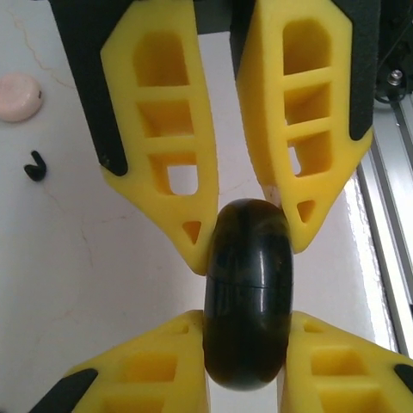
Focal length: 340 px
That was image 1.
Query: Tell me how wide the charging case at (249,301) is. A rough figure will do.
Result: roughly 2 cm
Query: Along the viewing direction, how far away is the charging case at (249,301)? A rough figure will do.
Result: roughly 7 cm
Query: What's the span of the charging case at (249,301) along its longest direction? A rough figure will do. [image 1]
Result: roughly 4 cm
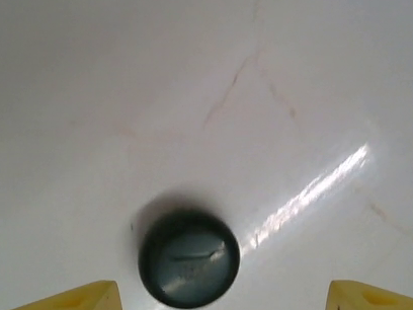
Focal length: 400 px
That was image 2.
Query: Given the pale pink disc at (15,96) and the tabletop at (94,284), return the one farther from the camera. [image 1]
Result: the pale pink disc
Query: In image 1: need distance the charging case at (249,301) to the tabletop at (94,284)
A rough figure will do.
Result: roughly 22 cm
